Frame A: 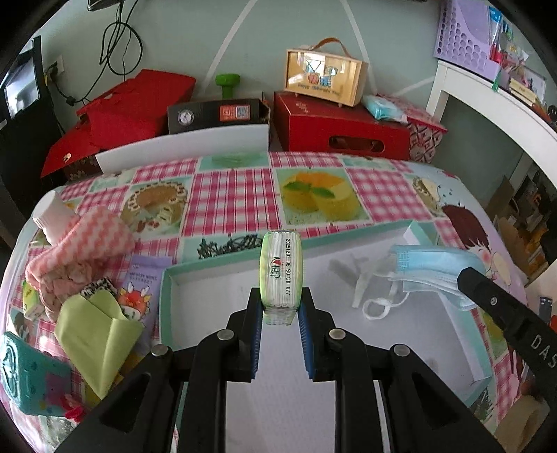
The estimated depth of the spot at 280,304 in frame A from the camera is 10 centimeters.
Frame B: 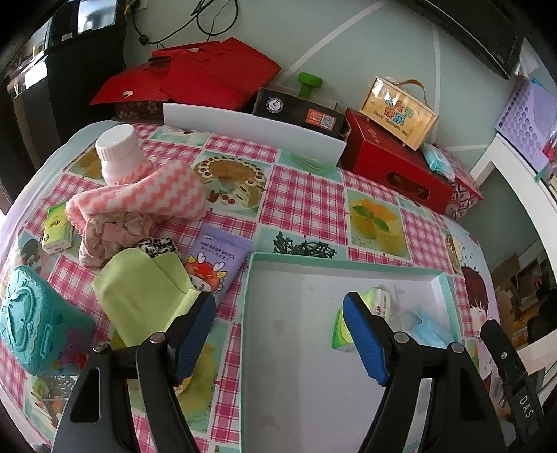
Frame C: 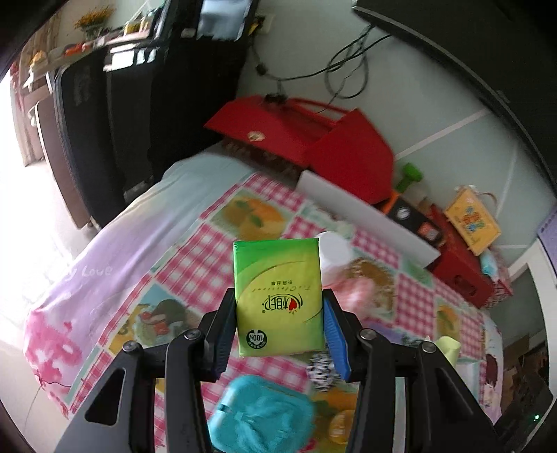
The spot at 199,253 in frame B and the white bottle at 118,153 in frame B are 14 centimeters apart.
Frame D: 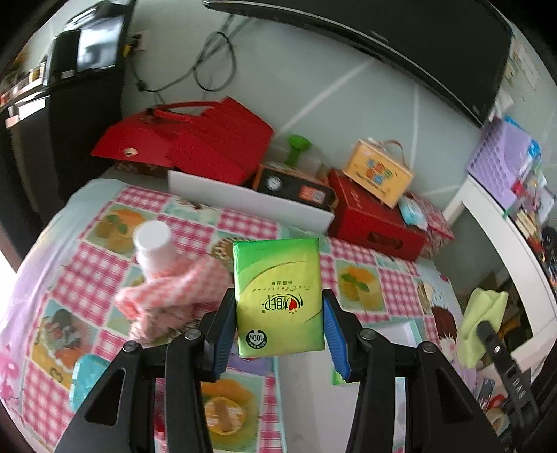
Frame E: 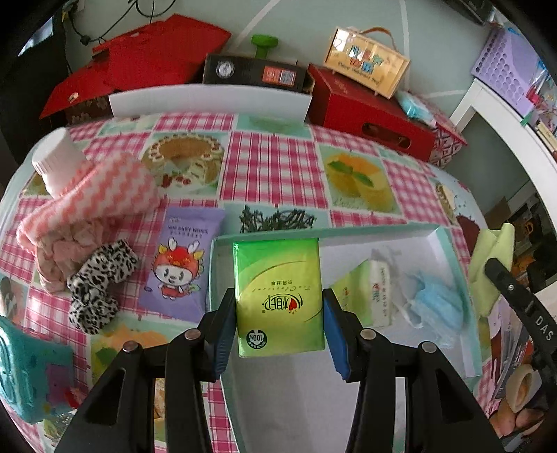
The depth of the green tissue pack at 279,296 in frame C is 10 centimeters.
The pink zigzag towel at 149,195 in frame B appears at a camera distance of 17 centimeters.
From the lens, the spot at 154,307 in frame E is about 15 centimeters away.
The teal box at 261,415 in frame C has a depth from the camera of 13 centimeters.
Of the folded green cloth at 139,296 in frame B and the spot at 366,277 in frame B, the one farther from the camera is the spot at 366,277 in frame B.
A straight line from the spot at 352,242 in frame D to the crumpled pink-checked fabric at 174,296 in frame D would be 47 centimeters long.
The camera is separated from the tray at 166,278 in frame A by 17 centimeters.
